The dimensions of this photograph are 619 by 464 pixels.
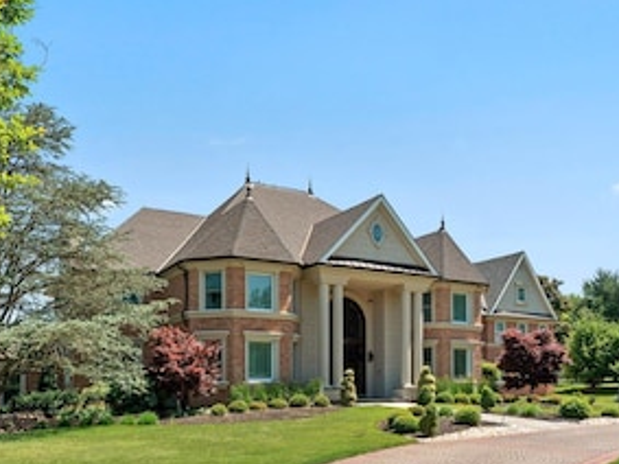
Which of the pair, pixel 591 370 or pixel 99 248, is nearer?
pixel 99 248

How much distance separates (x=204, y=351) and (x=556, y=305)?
145ft

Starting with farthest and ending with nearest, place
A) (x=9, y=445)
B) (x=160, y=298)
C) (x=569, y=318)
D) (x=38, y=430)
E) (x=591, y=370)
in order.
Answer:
(x=569, y=318)
(x=591, y=370)
(x=160, y=298)
(x=38, y=430)
(x=9, y=445)

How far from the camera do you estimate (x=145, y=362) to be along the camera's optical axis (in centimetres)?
2296

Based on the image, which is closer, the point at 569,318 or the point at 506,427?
the point at 506,427

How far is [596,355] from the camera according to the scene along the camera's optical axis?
34.6 metres

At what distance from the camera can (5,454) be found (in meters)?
13.1

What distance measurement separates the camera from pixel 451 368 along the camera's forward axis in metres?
31.1

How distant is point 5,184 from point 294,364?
21305mm

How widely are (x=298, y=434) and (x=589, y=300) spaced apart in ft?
159

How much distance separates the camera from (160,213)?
98.4ft

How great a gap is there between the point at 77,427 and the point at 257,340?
26.9 feet

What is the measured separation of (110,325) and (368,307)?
14.6m

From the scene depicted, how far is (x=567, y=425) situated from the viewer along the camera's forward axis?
788 inches

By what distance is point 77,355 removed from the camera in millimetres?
19746

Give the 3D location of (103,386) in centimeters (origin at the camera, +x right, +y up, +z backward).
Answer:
(-728, -550, -2012)

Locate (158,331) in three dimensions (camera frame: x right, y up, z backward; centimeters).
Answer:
(-558, -374, -2132)

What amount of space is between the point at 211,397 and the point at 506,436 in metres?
11.4

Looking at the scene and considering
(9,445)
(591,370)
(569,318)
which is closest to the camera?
(9,445)

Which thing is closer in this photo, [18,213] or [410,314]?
[18,213]

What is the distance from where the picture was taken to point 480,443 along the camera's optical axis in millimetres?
14934

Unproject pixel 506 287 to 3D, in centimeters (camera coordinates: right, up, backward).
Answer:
(1234, -379, -3819)

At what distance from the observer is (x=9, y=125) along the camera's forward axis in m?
5.52
